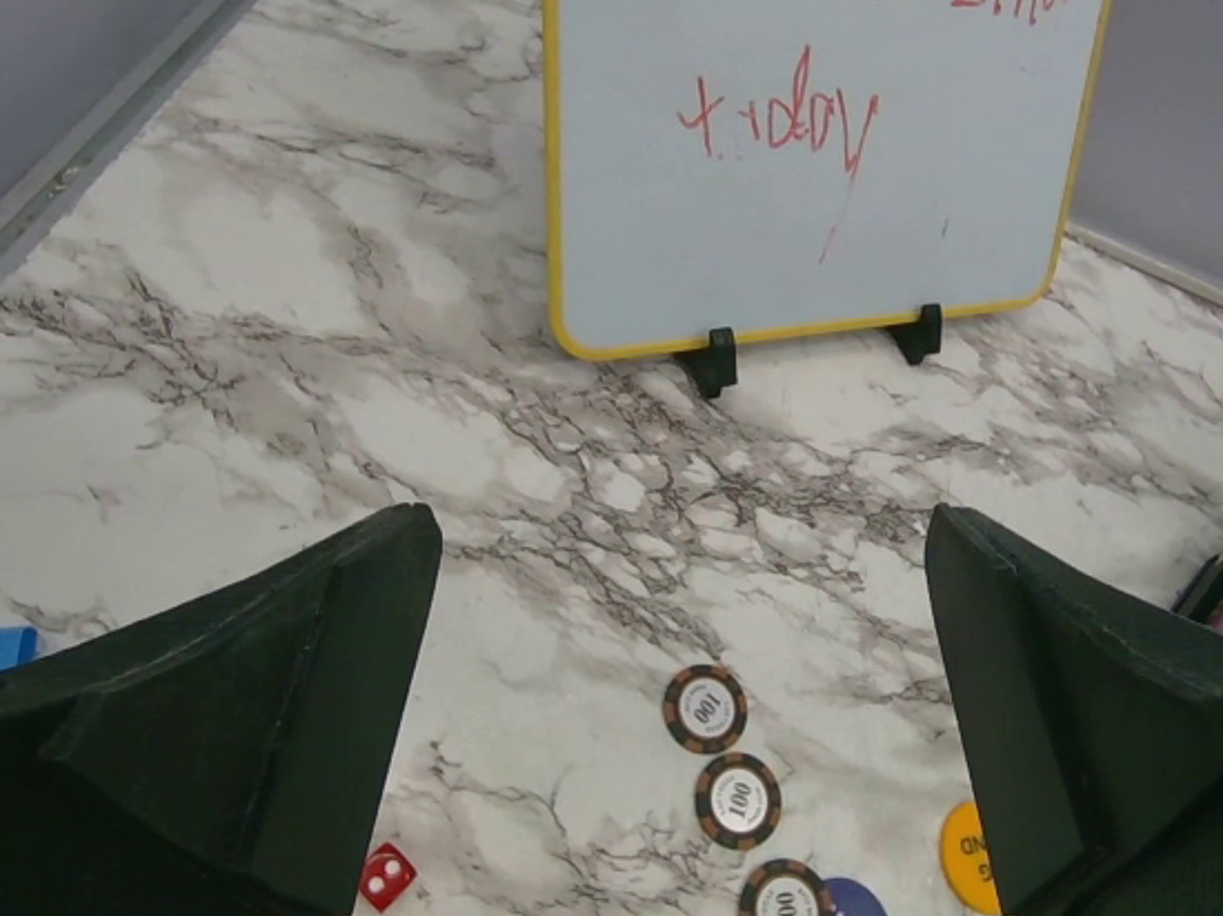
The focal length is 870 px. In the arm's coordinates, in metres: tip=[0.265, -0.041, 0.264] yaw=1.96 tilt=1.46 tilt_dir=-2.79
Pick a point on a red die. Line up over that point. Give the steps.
Red die: at (388, 874)
Spot straight below the gripper: (484, 787)
Gap right in the picture ≈ -0.031 m
Gap up in the picture ≈ -0.034 m
Picture right, in the arm's axes = (cos(yaw), sin(yaw)) = (cos(1.96), sin(1.96)) = (-0.379, 0.925)
Picture up, in the arm's axes = (-sin(yaw), cos(yaw)) = (-0.925, -0.379)
Move = gap right × picture right + gap up × picture up = -0.031 × (-0.379, 0.925) + (-0.034) × (-0.925, -0.379) = (0.043, -0.016) m
Goal = tip + move = (0.265, -0.041) + (0.043, -0.016) = (0.308, -0.057) m
Length of the move = √(0.043² + (-0.016)²) = 0.046 m
Lined up before moving (within 0.02 m)? 0.046 ≥ 0.02, so no
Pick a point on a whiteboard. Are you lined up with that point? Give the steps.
Whiteboard: at (817, 78)
Spot straight below the gripper: (484, 787)
Gap right in the picture ≈ 0.102 m
Gap up in the picture ≈ 0.323 m
Picture right, in the arm's axes = (cos(yaw), sin(yaw)) = (cos(1.96), sin(1.96)) = (-0.379, 0.925)
Picture up, in the arm's axes = (-sin(yaw), cos(yaw)) = (-0.925, -0.379)
Move = gap right × picture right + gap up × picture up = 0.102 × (-0.379, 0.925) + 0.323 × (-0.925, -0.379) = (-0.337, -0.028) m
Goal = tip + move = (0.265, -0.041) + (-0.337, -0.028) = (-0.072, -0.069) m
Length of the move = √((-0.337)² + (-0.028)²) = 0.338 m
Lined up (within 0.02 m)? 0.338 ≥ 0.02, so no
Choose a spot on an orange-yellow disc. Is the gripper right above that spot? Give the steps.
Orange-yellow disc: at (961, 845)
Spot straight below the gripper: (484, 787)
Gap right in the picture ≈ 0.222 m
Gap up in the picture ≈ -0.012 m
Picture right, in the arm's axes = (cos(yaw), sin(yaw)) = (cos(1.96), sin(1.96)) = (-0.379, 0.925)
Picture up, in the arm's axes = (-sin(yaw), cos(yaw)) = (-0.925, -0.379)
Move = gap right × picture right + gap up × picture up = 0.222 × (-0.379, 0.925) + (-0.012) × (-0.925, -0.379) = (-0.073, 0.210) m
Goal = tip + move = (0.265, -0.041) + (-0.073, 0.210) = (0.192, 0.169) m
Length of the move = √((-0.073)² + 0.210²) = 0.222 m
Lined up (within 0.02 m)? 0.222 ≥ 0.02, so no
